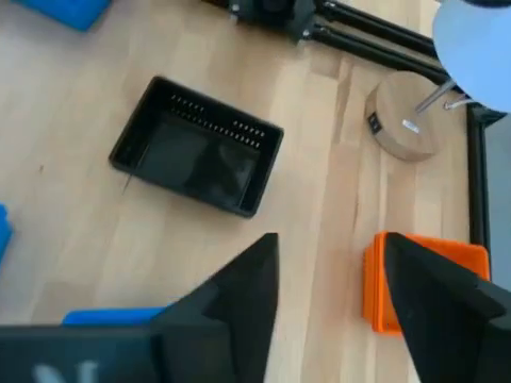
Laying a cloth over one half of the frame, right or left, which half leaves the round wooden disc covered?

right

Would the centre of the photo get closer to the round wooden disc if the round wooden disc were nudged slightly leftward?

yes

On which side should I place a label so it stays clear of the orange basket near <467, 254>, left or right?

left

